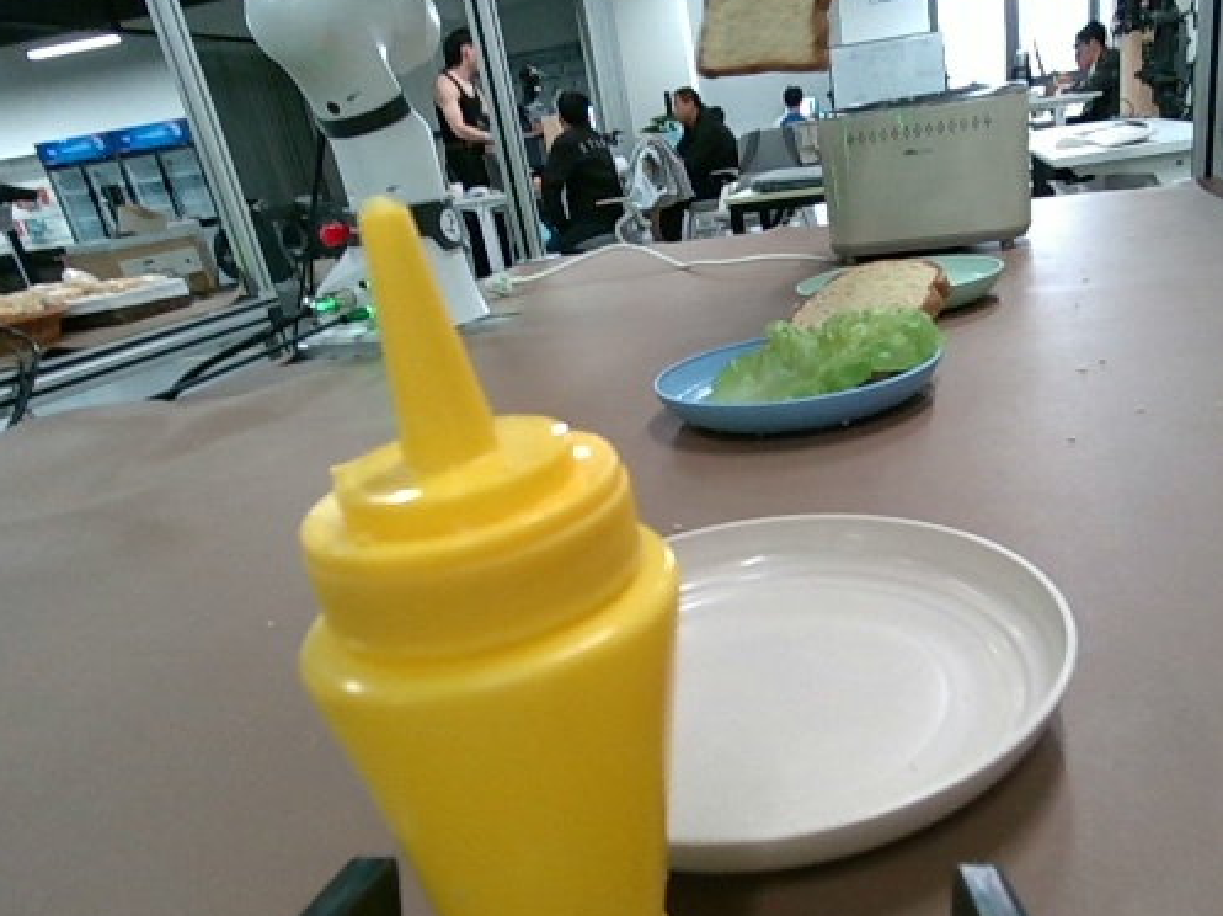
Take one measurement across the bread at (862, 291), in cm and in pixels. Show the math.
Real span ≈ 10.3 cm
Edges: (813, 296), (948, 285)
Apparent span = √((948 - 813)² + (296 - 285)²) = 135 px
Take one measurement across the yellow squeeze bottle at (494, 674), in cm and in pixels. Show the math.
Real span ≈ 3.9 cm
Edges: (319, 703), (674, 645)
Apparent span = √((674 - 319)² + (703 - 645)²) = 360 px
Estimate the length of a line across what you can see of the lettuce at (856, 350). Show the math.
Real span ≈ 14.5 cm
Edges: (722, 370), (942, 338)
Apparent span = √((942 - 722)² + (370 - 338)²) = 222 px
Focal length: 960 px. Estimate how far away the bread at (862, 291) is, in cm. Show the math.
Depth = focal length · real span / apparent span = 960 · 10.3 / 135 = 73.2 cm
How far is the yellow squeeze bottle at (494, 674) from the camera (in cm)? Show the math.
Depth = focal length · real span / apparent span = 960 · 3.9 / 360 = 10.4 cm
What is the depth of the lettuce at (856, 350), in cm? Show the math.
Depth = focal length · real span / apparent span = 960 · 14.5 / 222 = 62.7 cm
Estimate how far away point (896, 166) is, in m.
1.114
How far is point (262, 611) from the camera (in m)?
0.456
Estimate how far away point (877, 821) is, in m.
0.222
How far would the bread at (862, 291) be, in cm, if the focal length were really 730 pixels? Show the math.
Depth = focal length · real span / apparent span = 730 · 10.3 / 135 = 55.7 cm
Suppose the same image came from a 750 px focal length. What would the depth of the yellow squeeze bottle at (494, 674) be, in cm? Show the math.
Depth = focal length · real span / apparent span = 750 · 3.9 / 360 = 8.1 cm
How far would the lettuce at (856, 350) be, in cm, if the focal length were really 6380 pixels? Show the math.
Depth = focal length · real span / apparent span = 6380 · 14.5 / 222 = 416.7 cm
